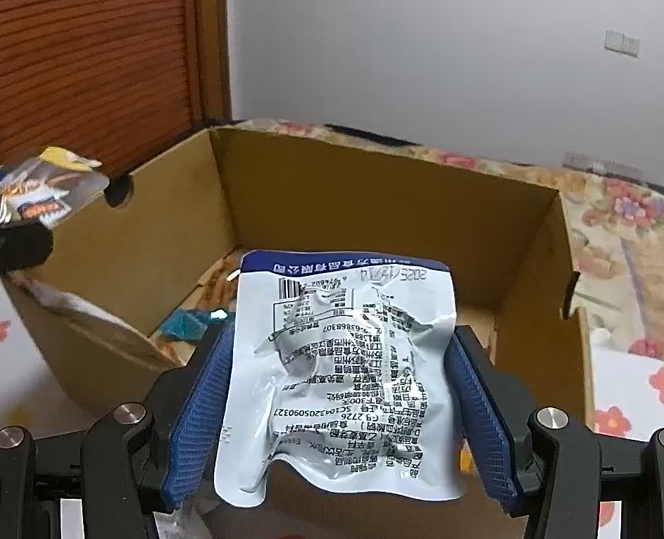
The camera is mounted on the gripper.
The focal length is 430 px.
> please estimate depth for the spot at pixel (25, 236)
A) 39.9 centimetres
B) 13.0 centimetres
C) 7.4 centimetres
D) 22.8 centimetres
B
> Could you estimate how far the spot at pixel (60, 317) is from the camera?
A) 9.2 centimetres
B) 17.3 centimetres
C) 4.9 centimetres
B
> Which one is closer to the lens, the spot at pixel (372, 187) or the spot at pixel (365, 418), in this image?
A) the spot at pixel (365, 418)
B) the spot at pixel (372, 187)
A
> What's the additional depth of the spot at pixel (136, 342) compared with the spot at pixel (436, 399)?
A) 30.2 centimetres
B) 15.5 centimetres
C) 4.1 centimetres
D) 8.0 centimetres
D
> For this image, determine the depth of the spot at pixel (405, 200).
A) 19.6 centimetres
B) 33.4 centimetres
C) 57.1 centimetres
B
> Measure how far the spot at pixel (372, 187) and the spot at pixel (365, 418) are from each other.
A) 26.2 centimetres
B) 49.6 centimetres
C) 13.9 centimetres
D) 7.3 centimetres
A
